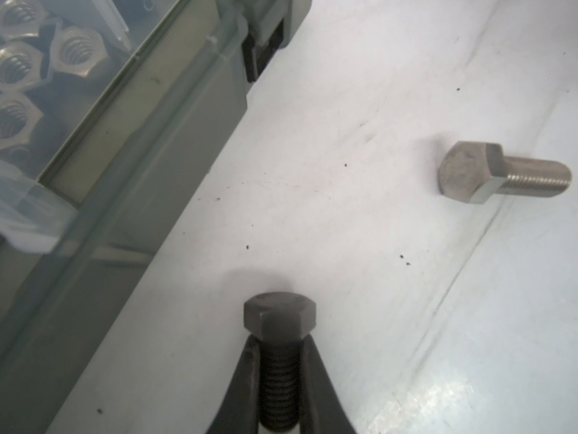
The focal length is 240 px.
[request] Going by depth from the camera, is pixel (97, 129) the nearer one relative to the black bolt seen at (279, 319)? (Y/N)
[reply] N
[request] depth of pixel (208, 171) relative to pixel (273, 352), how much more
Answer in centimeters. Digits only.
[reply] 3.0
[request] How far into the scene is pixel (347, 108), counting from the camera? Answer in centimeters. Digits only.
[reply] 12.3
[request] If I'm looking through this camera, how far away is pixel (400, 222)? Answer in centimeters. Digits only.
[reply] 11.3
